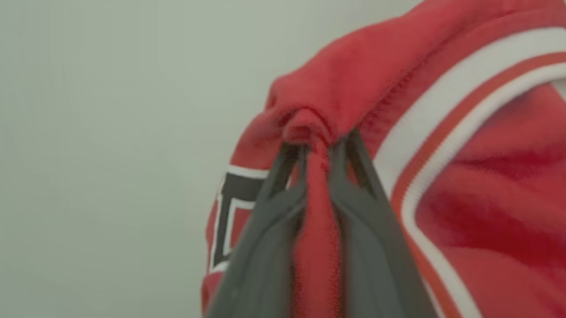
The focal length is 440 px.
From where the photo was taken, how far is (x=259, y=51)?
52.2cm

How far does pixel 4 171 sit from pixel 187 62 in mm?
197

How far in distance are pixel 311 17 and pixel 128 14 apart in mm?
234

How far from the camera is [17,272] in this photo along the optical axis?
1.340 ft

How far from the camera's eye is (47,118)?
40.1cm

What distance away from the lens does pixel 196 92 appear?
482 millimetres

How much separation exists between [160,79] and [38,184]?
150mm

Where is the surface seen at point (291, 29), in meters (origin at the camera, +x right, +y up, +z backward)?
(0.011, 0.167, -0.542)

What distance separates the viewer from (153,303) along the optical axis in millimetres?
495

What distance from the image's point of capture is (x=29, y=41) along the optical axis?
1.251 feet

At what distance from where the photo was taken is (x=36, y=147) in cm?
40.0

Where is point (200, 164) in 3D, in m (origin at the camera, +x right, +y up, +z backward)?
(-0.092, -0.006, -0.501)

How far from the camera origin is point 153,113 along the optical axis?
0.459 m

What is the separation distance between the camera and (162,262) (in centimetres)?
49.3

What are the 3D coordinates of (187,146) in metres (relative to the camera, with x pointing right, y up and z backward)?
(-0.104, 0.014, -0.487)

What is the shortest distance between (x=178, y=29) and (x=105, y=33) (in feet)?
0.243
